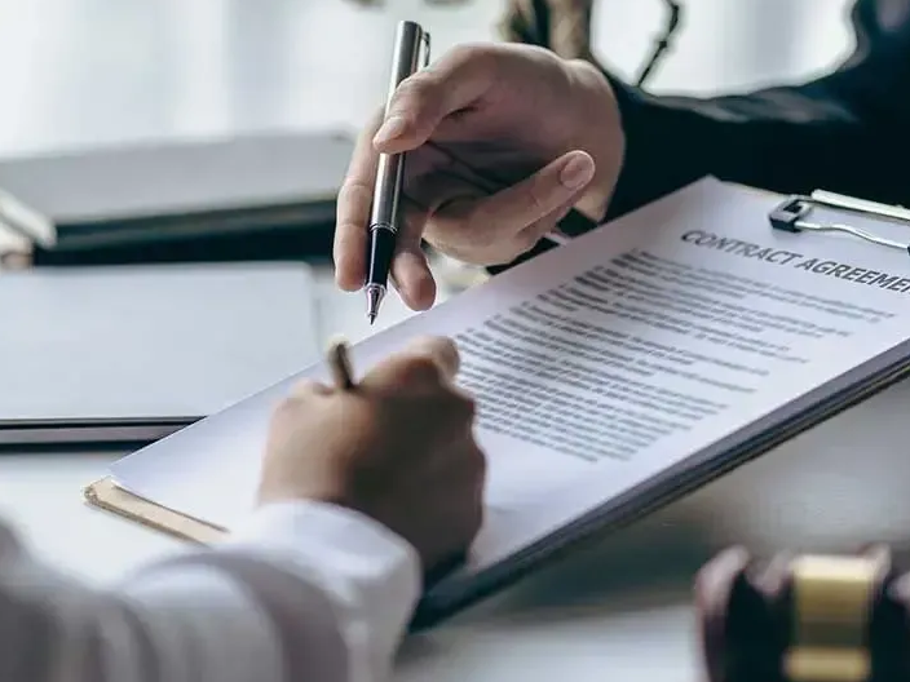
From the lens, the metal clipboard clip at pixel (866, 208) is about 47in away.
From the lens, the black pen at pixel (391, 173) is about 47in away.
From the lens, the surface at (896, 160) is about 56in away.
From the lens, the gavel head at pixel (830, 625) is about 33in away.
From the lens, the surface at (237, 592) is about 35in away.
